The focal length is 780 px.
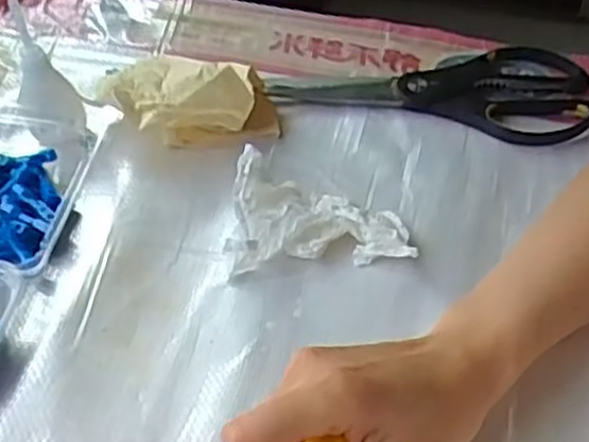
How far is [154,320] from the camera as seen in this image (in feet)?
1.41

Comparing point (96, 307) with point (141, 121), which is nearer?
point (96, 307)

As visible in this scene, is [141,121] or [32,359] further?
[141,121]

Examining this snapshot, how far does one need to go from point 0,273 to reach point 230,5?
0.30 metres

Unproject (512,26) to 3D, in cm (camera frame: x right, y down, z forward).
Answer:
(57.1, -50.9, 201.2)

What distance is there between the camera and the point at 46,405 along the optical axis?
396 mm

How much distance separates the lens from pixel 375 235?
44.1 cm

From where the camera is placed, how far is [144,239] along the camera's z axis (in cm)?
46.3

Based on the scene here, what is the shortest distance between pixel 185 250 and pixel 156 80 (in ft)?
0.47

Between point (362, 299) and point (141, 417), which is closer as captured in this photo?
point (141, 417)

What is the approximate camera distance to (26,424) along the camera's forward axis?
15.38 inches

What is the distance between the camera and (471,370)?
34.6 centimetres

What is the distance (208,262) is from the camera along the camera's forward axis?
455 mm

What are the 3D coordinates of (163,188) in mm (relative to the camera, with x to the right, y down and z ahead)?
(-78, -19, 482)

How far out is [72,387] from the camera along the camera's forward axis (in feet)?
1.32

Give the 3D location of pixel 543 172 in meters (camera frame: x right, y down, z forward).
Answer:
(0.163, -0.032, 0.497)

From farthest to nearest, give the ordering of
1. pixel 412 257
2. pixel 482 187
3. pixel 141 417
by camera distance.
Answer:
1. pixel 482 187
2. pixel 412 257
3. pixel 141 417

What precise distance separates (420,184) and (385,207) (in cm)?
2.8

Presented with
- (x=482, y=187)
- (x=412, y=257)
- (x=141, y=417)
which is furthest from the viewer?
(x=482, y=187)

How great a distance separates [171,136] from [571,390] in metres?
0.28

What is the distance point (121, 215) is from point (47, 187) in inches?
2.00

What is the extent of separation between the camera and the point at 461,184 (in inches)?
19.04

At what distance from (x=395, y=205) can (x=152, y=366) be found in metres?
0.17
